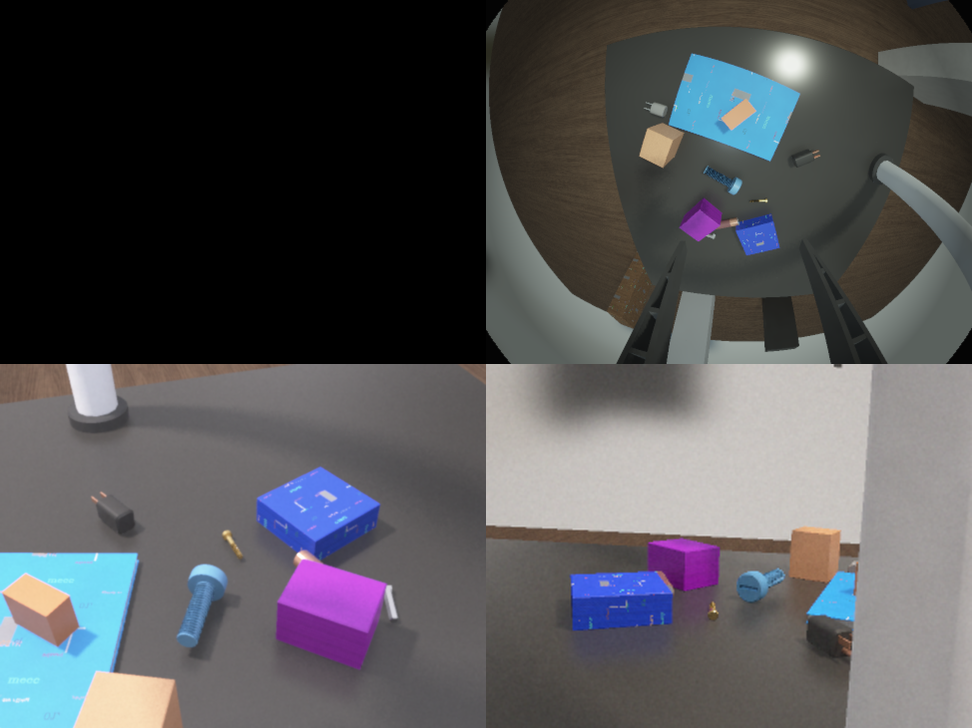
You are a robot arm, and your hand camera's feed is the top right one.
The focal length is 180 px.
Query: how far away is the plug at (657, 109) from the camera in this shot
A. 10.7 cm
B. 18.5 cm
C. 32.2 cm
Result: C
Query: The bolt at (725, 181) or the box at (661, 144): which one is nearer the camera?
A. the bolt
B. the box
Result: B
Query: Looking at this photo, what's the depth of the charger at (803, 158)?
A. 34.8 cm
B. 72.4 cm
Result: A
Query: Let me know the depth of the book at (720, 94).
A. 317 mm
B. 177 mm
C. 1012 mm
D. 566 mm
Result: A
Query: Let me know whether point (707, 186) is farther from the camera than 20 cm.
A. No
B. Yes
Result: B
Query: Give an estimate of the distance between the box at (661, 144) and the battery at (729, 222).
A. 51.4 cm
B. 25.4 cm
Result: B
